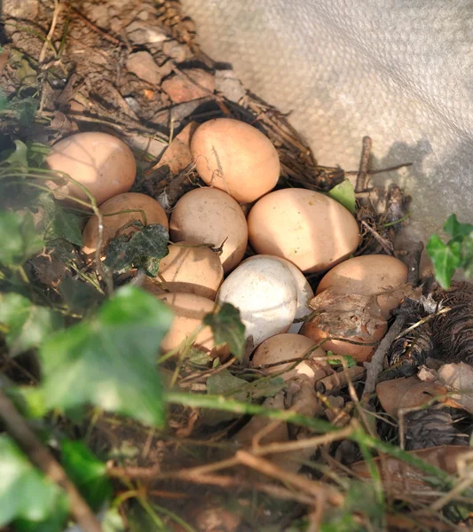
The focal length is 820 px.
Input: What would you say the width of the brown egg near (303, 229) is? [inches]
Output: approx. 1.6 in
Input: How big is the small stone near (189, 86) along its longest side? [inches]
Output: approx. 1.2 in
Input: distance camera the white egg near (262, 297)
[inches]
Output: approx. 16.0 in
